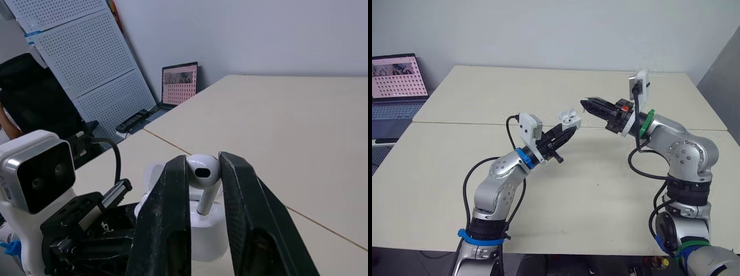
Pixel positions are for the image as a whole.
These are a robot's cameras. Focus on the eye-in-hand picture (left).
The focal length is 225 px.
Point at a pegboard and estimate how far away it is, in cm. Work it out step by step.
Location: (80, 63)
Edge pixels: (55, 75), (119, 30)
Span in pixels = √((119 − 55)² + (75 − 30)²) = 78 px
Real span ≈ 44.5 cm
Depth = focal length × real span ÷ span in pixels = 225 × 44.5 ÷ 78 = 128.4 cm
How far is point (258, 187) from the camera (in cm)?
7.1
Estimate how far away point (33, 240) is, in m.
0.15
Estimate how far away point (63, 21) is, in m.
1.16
